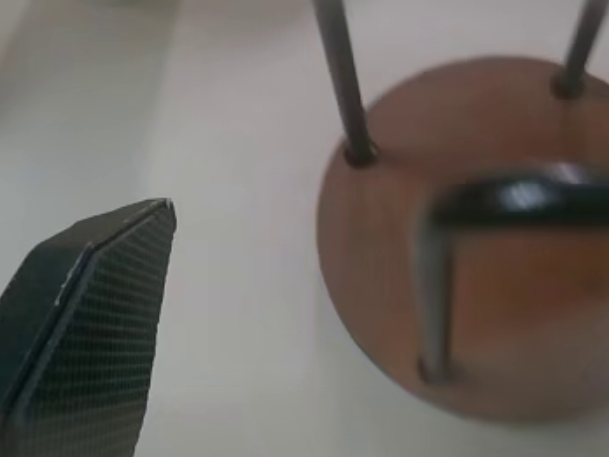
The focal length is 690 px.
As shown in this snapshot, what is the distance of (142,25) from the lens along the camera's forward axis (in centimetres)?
24.6

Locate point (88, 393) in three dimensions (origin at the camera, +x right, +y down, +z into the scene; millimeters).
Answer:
(-21, 16, 72)

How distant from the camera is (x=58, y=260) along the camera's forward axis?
0.07 meters

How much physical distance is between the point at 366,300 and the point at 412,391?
0.03 m

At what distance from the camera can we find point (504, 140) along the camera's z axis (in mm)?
199

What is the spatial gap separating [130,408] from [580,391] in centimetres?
12.6

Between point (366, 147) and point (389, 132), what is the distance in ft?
0.04

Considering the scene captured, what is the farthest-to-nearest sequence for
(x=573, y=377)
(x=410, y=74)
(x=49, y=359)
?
(x=410, y=74)
(x=573, y=377)
(x=49, y=359)

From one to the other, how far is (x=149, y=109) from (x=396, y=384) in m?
0.12

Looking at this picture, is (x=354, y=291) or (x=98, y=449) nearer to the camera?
(x=98, y=449)

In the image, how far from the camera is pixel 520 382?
17.6 cm

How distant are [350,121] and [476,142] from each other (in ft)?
0.13

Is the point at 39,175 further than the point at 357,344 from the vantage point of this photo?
Yes

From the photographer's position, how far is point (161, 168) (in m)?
0.22

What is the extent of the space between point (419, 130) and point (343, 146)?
0.076 feet

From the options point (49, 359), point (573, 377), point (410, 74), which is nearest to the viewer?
point (49, 359)

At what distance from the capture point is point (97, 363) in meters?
0.07

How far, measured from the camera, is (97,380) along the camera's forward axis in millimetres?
74

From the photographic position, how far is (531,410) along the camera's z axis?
0.17m

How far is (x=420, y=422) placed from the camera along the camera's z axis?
183mm

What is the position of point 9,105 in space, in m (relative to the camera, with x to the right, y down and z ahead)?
(-0.102, -0.042, 0.240)

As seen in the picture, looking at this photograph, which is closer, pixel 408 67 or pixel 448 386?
pixel 448 386

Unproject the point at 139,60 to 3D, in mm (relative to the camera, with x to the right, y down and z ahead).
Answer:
(-58, -59, 240)
